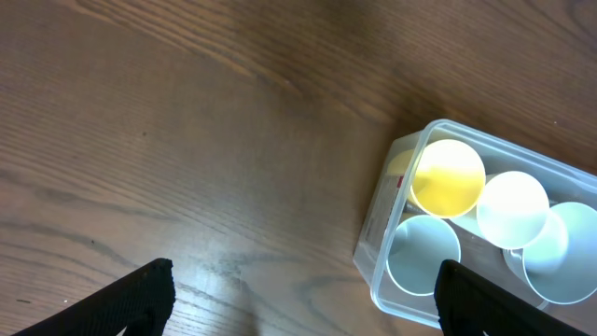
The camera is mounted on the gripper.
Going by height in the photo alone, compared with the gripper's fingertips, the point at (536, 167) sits higher.
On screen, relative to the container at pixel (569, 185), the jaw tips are lower.
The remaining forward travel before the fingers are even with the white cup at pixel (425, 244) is 17.7 centimetres.
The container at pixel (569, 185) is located 38.3 centimetres from the end effector's fingertips.
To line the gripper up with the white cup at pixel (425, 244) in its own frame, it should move 13.0 centimetres right and 13.5 centimetres down.
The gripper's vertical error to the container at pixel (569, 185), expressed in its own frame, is 9.0 centimetres down.
